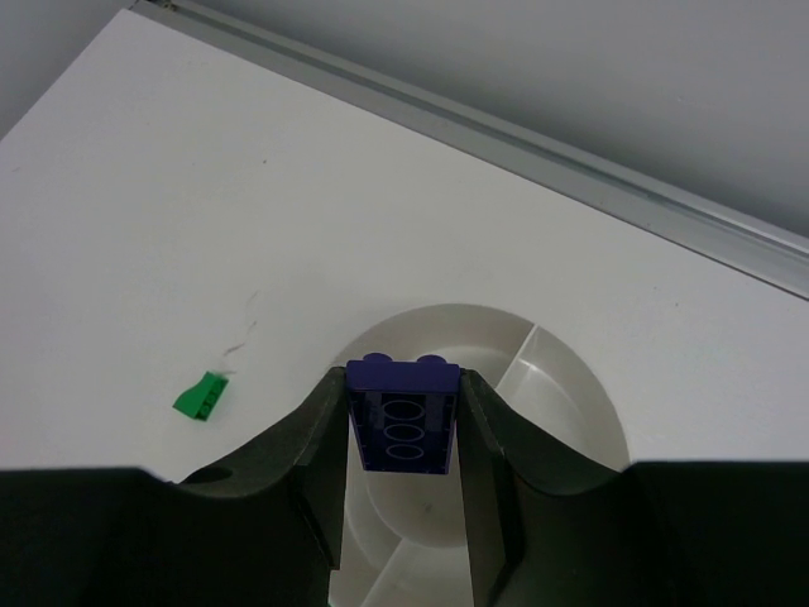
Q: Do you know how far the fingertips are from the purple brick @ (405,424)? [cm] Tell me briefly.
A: approx 1.2 centimeters
